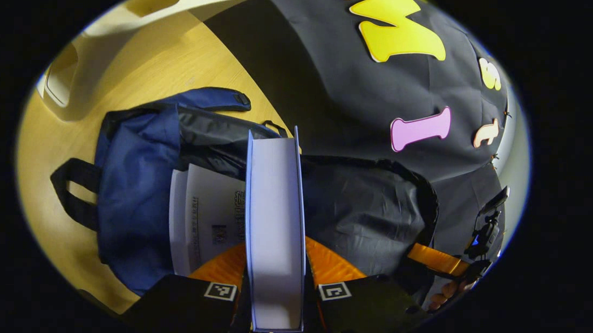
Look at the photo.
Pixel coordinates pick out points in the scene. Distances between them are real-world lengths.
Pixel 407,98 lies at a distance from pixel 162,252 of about 26 inches.
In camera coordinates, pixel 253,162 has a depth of 5 inches.
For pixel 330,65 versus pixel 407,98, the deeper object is pixel 407,98.
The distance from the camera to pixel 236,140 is 8 inches.
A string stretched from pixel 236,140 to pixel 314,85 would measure 13 inches.
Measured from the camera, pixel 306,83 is 16 inches away.
